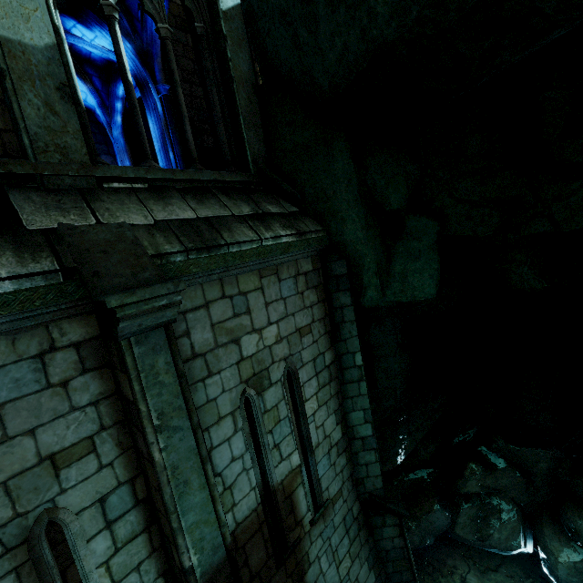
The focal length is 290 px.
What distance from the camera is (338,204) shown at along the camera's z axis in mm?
5328

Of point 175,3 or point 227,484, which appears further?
point 175,3

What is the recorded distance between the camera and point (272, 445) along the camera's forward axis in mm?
4855

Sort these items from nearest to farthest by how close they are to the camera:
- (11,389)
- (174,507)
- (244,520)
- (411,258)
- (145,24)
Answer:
(11,389)
(174,507)
(244,520)
(411,258)
(145,24)

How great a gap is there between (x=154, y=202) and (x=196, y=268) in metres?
1.13

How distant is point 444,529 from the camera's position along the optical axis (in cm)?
1233

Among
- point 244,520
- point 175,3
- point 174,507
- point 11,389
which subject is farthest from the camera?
point 175,3

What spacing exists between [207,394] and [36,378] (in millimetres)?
1871

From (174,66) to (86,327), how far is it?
452 centimetres

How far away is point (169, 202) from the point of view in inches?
161

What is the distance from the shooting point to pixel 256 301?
15.4 ft

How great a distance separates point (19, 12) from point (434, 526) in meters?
18.3

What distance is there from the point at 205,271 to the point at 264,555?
461 centimetres

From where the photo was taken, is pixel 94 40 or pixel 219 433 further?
pixel 94 40

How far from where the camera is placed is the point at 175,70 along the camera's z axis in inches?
192

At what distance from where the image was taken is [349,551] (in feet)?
20.4

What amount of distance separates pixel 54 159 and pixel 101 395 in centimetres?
274

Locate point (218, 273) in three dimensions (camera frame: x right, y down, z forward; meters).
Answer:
(-1.04, -0.25, 4.14)

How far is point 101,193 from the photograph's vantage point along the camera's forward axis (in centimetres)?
363

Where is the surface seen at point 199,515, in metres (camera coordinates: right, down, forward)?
(-1.05, 2.53, 3.30)

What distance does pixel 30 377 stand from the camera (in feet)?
8.95

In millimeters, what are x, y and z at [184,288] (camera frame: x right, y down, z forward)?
(-1065, -32, 2900)

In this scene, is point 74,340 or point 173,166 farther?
point 173,166
